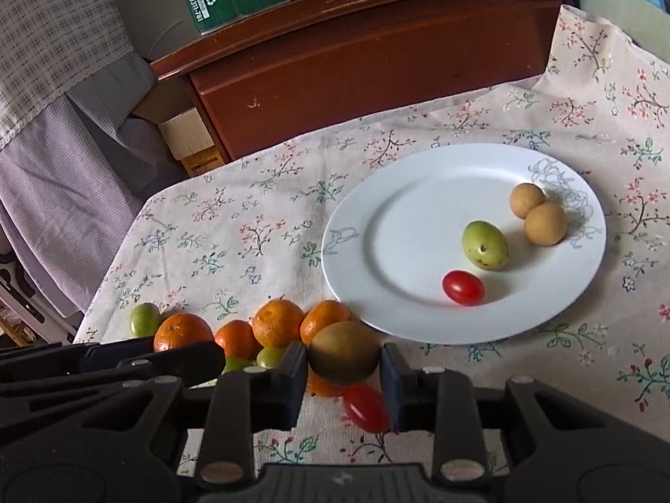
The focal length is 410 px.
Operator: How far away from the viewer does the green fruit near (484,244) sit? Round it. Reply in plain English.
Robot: It's roughly 24cm from the lens.
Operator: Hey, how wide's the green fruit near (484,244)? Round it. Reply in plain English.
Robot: Looks like 3cm.
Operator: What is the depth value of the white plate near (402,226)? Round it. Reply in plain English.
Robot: The depth is 31cm.
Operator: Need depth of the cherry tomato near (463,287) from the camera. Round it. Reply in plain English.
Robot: The camera is 23cm from the cherry tomato near (463,287).
